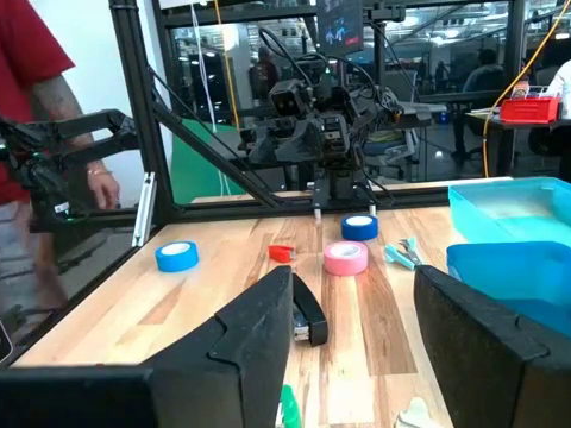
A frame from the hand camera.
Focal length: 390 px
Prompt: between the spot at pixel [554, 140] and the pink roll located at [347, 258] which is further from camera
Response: That would be the spot at pixel [554, 140].

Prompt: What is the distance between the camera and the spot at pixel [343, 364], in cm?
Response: Estimated at 35.4 centimetres.

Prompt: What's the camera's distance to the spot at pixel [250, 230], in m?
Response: Roughly 0.725 metres from the viewpoint.

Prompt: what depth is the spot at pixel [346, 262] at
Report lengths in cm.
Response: 51.0 centimetres or so.

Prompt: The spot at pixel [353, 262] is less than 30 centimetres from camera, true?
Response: no

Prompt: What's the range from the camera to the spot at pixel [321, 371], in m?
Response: 0.348 metres.

